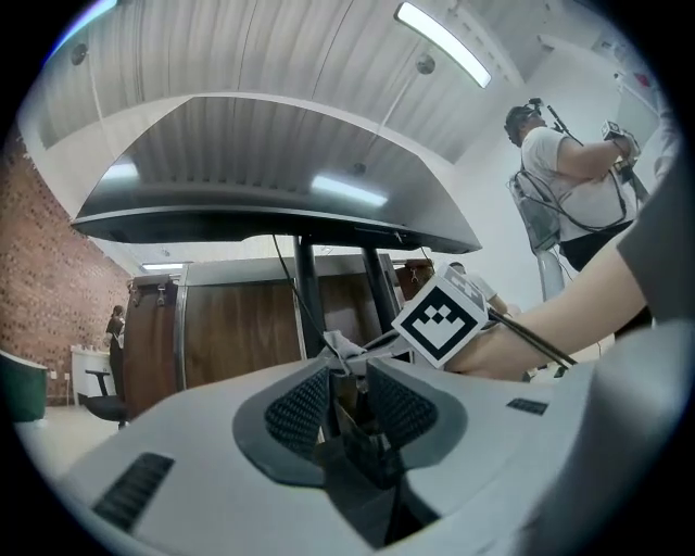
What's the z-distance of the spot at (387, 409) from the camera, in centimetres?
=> 7.7 cm
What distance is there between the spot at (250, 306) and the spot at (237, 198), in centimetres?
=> 35.3 cm
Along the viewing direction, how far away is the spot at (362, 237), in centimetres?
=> 42.7 cm
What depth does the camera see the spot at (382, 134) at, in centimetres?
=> 180.0 cm
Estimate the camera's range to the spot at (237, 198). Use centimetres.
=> 27.8 cm
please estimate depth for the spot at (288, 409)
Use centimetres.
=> 6.1 cm
